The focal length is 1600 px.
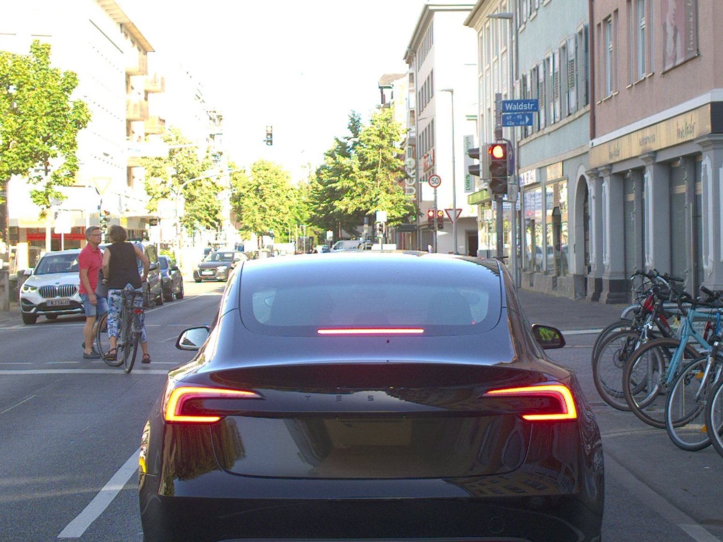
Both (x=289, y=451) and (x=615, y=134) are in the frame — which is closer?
(x=289, y=451)

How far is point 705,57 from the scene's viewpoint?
28822 millimetres

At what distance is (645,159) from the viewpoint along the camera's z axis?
1369 inches

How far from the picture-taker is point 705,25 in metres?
28.6

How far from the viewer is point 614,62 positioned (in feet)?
128

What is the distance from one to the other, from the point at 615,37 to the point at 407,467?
34.2 m

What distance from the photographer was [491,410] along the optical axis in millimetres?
5821

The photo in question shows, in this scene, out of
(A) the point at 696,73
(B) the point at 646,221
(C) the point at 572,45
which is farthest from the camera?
(C) the point at 572,45

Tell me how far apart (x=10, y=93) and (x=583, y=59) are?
1550 centimetres

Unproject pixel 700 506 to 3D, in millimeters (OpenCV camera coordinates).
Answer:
(1935, 1334, 9148)

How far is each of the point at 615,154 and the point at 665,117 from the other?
5.88m

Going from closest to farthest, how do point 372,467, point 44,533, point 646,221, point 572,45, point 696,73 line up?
point 372,467 → point 44,533 → point 696,73 → point 646,221 → point 572,45

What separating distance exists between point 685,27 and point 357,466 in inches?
1022

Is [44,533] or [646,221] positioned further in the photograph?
[646,221]

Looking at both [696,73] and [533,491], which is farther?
[696,73]

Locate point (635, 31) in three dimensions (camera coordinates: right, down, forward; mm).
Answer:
(6116, -5322, 35677)

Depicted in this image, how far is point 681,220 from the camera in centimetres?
3226

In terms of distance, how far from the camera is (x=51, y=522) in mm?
8760

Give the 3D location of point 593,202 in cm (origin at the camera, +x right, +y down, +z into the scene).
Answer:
(620, -181, 4282)

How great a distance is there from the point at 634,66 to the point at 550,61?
570 inches

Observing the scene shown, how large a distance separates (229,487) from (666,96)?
2797 cm

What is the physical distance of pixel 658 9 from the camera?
34.0 metres

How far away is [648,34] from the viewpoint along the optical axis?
3435cm
